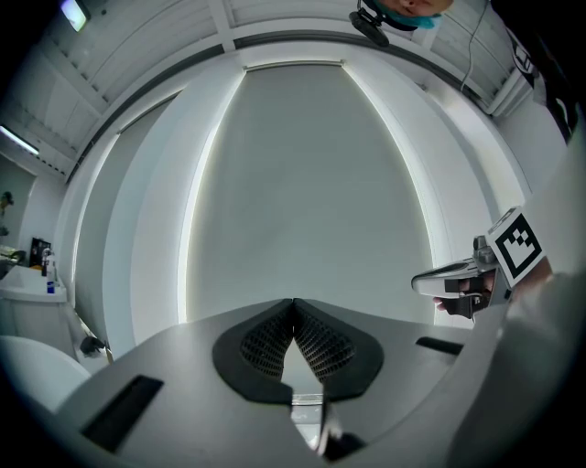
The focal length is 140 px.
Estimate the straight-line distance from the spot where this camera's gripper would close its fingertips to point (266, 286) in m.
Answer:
0.27

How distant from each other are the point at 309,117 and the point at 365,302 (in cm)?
72.4

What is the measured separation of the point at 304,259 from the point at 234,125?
65.3cm

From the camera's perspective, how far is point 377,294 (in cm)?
33.0

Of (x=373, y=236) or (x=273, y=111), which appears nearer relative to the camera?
(x=373, y=236)

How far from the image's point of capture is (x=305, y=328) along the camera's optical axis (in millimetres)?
86

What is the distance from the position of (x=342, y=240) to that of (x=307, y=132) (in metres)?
0.44

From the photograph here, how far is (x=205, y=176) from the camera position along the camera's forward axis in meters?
0.45

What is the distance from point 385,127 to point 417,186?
0.33 metres

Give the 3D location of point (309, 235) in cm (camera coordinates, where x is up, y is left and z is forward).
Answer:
(-0.6, -4.8, 37.8)

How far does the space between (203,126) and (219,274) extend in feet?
2.05

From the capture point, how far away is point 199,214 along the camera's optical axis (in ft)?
1.37

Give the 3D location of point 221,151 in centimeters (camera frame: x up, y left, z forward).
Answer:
(33.3, 28.9, 47.6)

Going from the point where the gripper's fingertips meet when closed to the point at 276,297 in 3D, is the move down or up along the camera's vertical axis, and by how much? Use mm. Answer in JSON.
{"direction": "down", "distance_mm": 118}

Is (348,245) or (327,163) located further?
(327,163)

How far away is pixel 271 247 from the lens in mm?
377

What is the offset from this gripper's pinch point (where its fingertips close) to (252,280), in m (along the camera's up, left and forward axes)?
(-0.076, 0.118, 0.251)

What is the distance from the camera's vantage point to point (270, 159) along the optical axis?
44.6 cm

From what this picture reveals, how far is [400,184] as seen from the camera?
0.40 metres

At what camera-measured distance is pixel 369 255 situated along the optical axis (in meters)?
0.35

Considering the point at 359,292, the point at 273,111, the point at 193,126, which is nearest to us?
the point at 359,292

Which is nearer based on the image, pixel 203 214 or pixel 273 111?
pixel 203 214

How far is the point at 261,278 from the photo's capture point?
0.36m

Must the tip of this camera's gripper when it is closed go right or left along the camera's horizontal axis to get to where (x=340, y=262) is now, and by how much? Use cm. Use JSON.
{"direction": "right", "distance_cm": 12.0}

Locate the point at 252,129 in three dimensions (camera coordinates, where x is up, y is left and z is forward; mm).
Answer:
(443, 171, 494)

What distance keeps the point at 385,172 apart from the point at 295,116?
1.447 ft

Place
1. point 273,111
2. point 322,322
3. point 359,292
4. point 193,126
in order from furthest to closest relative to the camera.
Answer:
1. point 273,111
2. point 193,126
3. point 359,292
4. point 322,322
